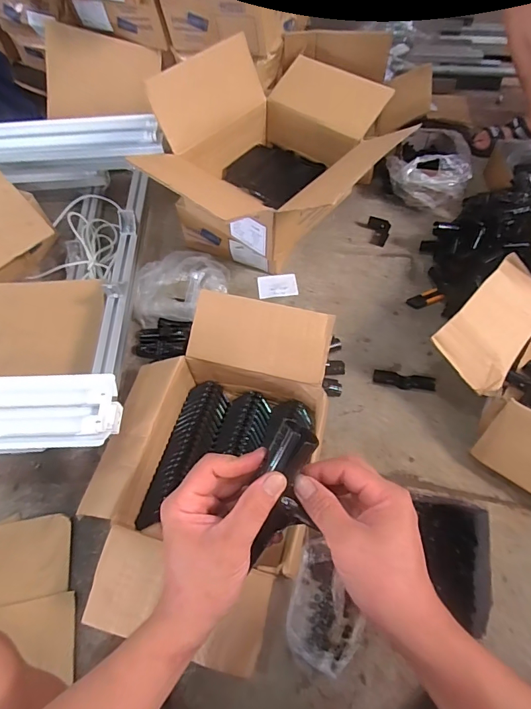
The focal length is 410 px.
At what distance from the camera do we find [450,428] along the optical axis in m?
0.834

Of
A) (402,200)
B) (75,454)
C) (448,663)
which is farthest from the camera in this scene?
(402,200)

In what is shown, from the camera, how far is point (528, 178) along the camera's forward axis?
104.8cm

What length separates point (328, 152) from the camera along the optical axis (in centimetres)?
102.0

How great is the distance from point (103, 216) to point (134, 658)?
1142 mm

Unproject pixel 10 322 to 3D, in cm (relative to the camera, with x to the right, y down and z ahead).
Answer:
(-56.6, -7.1, 91.8)

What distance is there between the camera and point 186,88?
0.895m

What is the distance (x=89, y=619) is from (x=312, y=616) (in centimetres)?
34.9

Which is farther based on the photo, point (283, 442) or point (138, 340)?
point (138, 340)

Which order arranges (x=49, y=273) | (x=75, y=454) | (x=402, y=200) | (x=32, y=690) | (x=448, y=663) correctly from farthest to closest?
(x=402, y=200), (x=49, y=273), (x=75, y=454), (x=32, y=690), (x=448, y=663)

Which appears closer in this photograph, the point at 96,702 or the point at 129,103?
the point at 96,702

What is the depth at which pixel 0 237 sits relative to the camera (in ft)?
3.587

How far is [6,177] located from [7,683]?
1.195m

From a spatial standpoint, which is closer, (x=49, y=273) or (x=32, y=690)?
(x=32, y=690)

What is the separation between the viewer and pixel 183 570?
310 mm

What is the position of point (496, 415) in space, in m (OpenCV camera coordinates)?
(0.411, 0.108, 0.734)

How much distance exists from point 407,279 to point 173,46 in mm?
941

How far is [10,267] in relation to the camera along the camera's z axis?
991mm

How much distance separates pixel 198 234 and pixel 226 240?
0.272 feet

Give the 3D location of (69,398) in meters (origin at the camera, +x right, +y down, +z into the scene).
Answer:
(-0.327, 0.073, 0.687)

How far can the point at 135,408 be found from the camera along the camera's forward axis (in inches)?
30.81

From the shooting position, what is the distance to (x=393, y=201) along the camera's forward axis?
119.0cm

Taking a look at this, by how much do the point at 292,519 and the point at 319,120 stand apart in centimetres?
94.4
